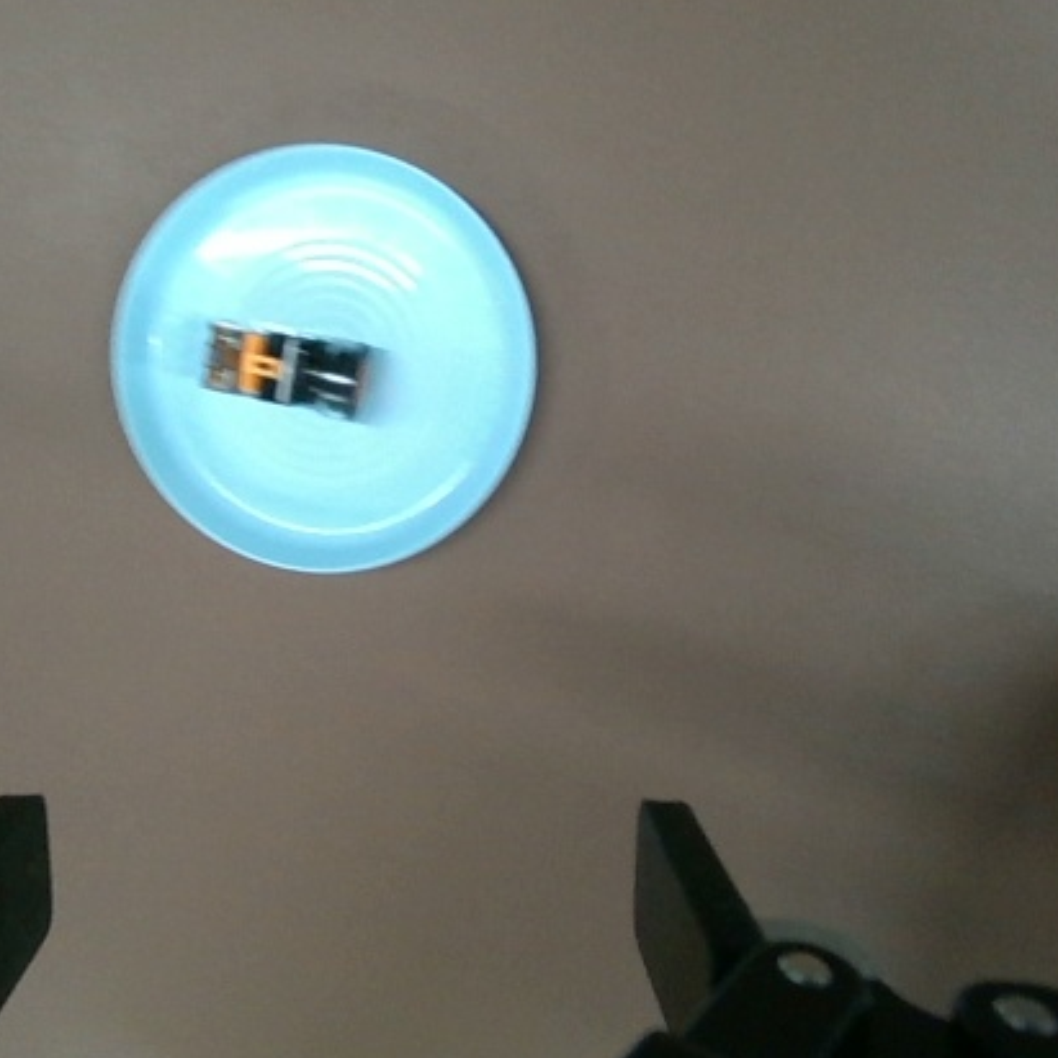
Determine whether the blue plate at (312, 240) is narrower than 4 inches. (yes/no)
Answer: No
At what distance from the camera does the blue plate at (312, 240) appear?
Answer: 43.9 centimetres
